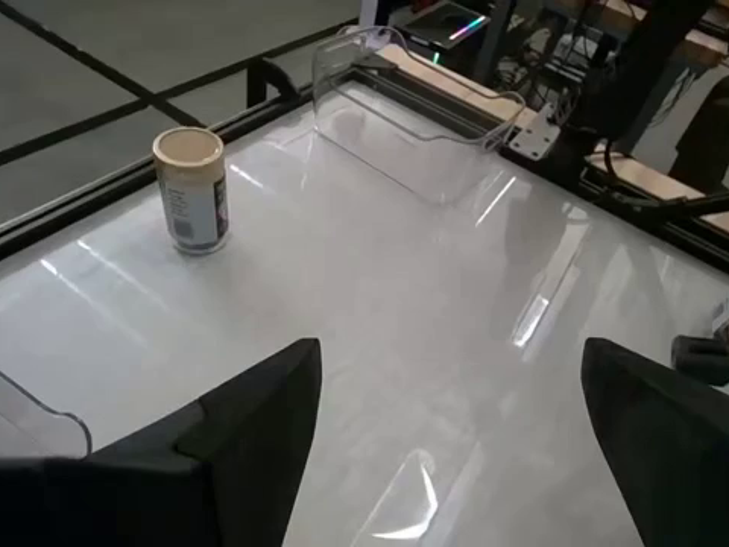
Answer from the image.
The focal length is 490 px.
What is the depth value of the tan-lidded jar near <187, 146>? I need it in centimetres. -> Looks like 45.2 centimeters.
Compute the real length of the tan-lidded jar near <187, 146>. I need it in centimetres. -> Approximately 12.2 centimeters.
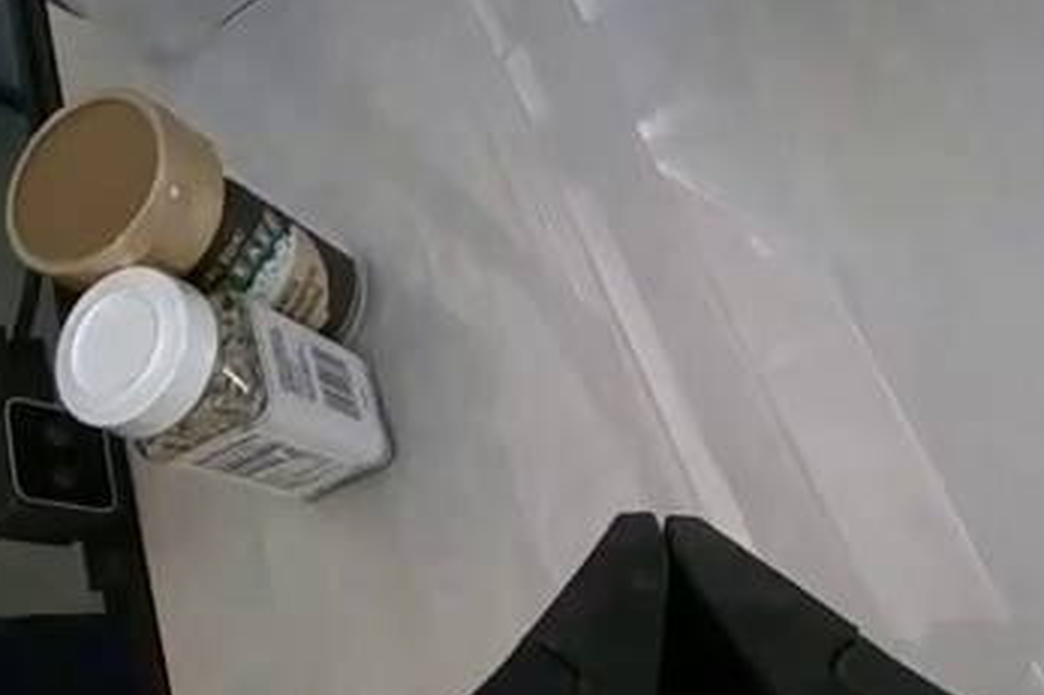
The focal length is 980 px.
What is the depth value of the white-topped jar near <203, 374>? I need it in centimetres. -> Looks like 25.8 centimeters.
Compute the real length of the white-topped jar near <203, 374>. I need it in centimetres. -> Approximately 10.8 centimeters.
